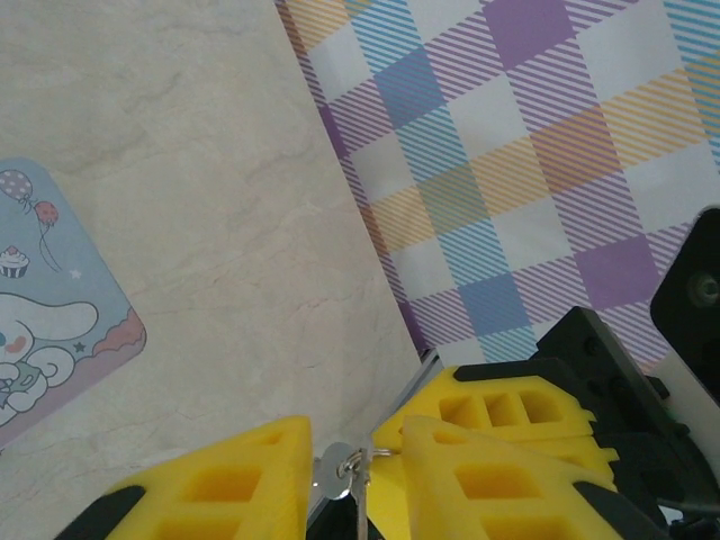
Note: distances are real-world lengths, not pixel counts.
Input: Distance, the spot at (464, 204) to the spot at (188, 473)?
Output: Best guess: 0.637 metres.
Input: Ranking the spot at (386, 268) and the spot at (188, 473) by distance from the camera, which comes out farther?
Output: The spot at (386, 268), it's more distant.
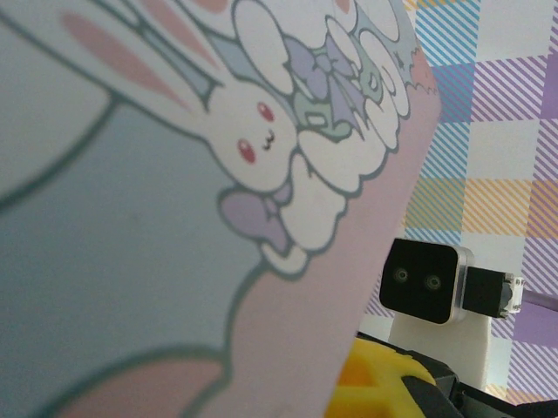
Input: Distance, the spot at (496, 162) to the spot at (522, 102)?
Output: Best guess: 0.091 metres.
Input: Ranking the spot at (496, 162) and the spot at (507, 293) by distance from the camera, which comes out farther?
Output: The spot at (496, 162), it's more distant.
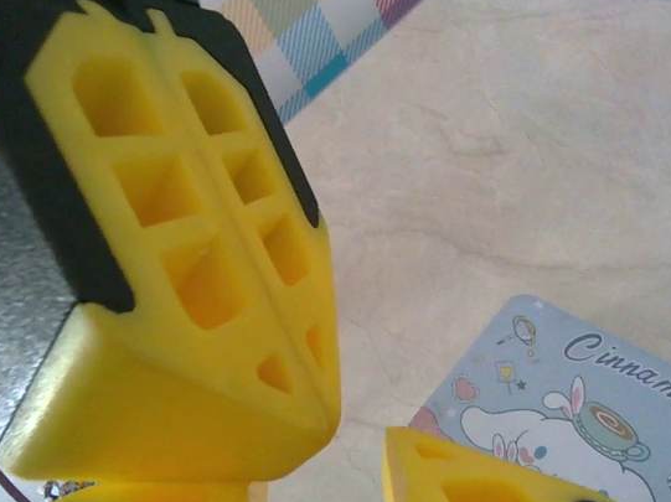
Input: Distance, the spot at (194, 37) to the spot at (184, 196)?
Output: Best guess: 0.029 metres.
